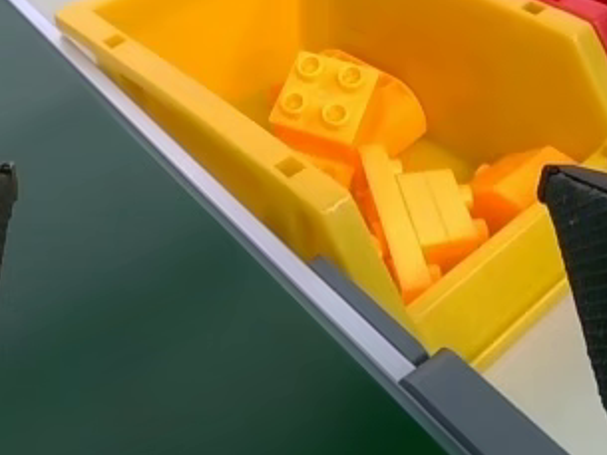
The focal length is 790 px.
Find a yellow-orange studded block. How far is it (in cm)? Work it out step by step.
Position in the image: (319, 110)
Edge pixels: (280, 92), (362, 117)
Size in pixels = √((362 − 280)² + (117 − 92)²) = 86 px
Real size ≈ 3.0 cm
Depth = focal length × real size / size in pixels = 790 × 3.0 / 86 = 27.6 cm
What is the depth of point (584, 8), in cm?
24.6
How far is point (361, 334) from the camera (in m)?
0.169
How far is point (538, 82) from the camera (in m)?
0.256
